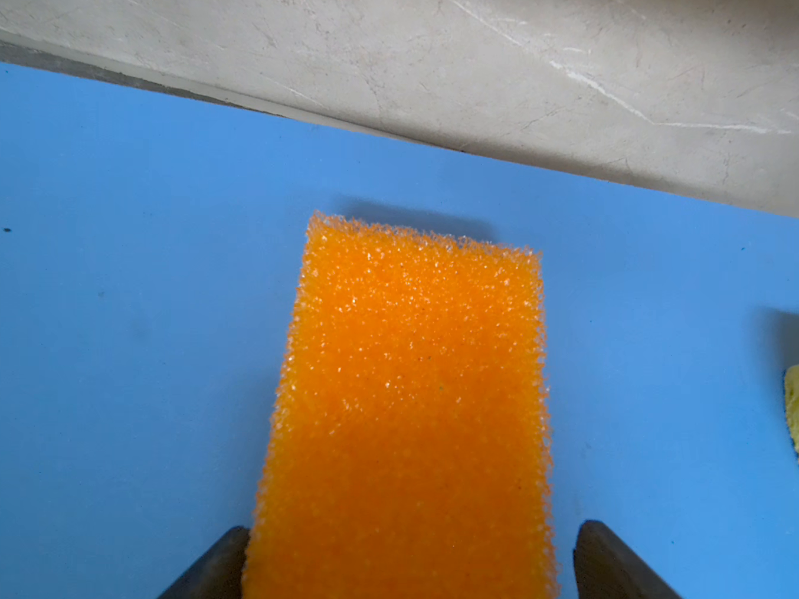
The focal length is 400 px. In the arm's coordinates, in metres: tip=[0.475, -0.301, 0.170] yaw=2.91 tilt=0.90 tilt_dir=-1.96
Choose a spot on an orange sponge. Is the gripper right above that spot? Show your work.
Orange sponge: at (414, 418)
Spot straight below the gripper: (403, 549)
Error right in the image ~ -0.001 m
Error up in the image ~ 0.027 m
Image right, in the arm's axes = (cos(yaw), sin(yaw)) = (cos(2.91), sin(2.91)) = (-0.973, 0.230)
Image up, in the arm's axes = (-sin(yaw), cos(yaw)) = (-0.230, -0.973)
Move = error right * image right + error up * image up = -0.001 * (-0.973, 0.230) + 0.027 * (-0.230, -0.973) = (-0.005, -0.027) m
New position = tip + move = (0.475, -0.301) + (-0.005, -0.027) = (0.470, -0.328) m
Length of the move = sqrt((-0.005)**2 + (-0.027)**2) = 0.027 m
Lined up (within 0.02 m)? 0.027 >= 0.02, so no
